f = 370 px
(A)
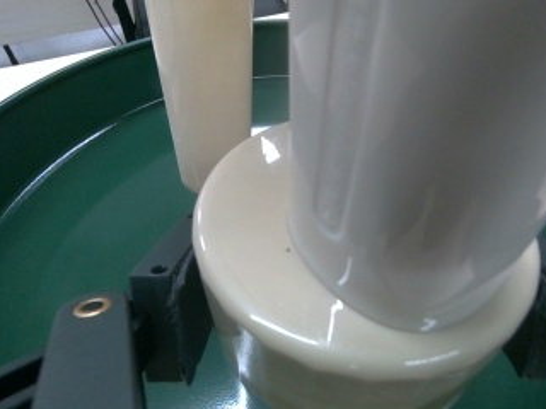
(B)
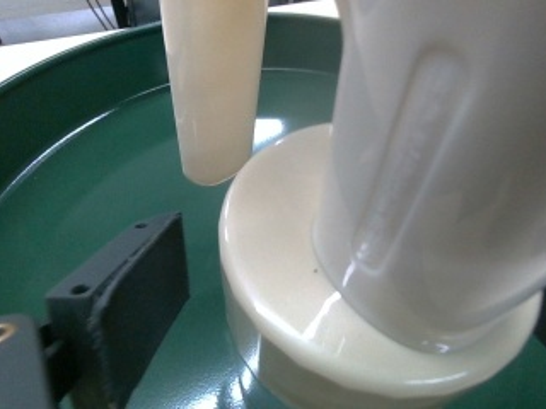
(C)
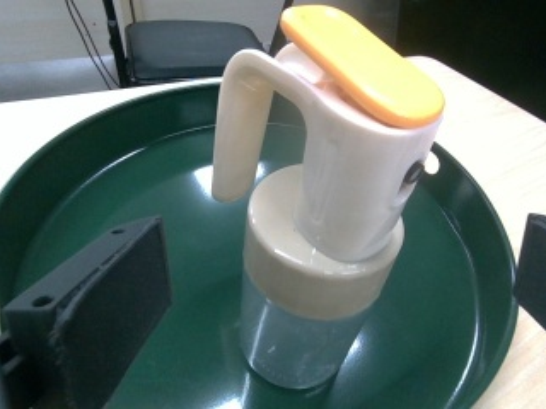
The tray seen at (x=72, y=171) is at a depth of 11.0 inches.
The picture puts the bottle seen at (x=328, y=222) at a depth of 4.6 inches.
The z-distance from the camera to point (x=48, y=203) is 10.3 inches.
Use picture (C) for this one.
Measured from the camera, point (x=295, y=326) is 5.8 inches away.
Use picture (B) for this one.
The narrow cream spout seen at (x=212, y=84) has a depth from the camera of 3.7 inches.
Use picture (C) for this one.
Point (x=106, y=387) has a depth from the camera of 2.8 inches.
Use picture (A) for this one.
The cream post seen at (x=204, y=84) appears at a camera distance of 3.1 inches.
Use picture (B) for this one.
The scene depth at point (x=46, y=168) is 8.8 inches.
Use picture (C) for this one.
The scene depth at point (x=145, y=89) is 16.3 inches.
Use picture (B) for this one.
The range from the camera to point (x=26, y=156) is 8.6 inches.
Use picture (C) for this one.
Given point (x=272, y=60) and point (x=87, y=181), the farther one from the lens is point (x=87, y=181).
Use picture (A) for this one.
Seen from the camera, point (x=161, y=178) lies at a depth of 9.0 inches.
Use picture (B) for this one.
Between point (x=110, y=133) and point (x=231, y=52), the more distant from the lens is point (x=110, y=133).
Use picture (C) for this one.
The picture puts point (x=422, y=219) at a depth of 11.5 inches.
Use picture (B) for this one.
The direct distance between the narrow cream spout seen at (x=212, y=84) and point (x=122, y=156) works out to 6.2 inches.
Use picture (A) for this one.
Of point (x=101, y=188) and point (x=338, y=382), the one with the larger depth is point (x=101, y=188).
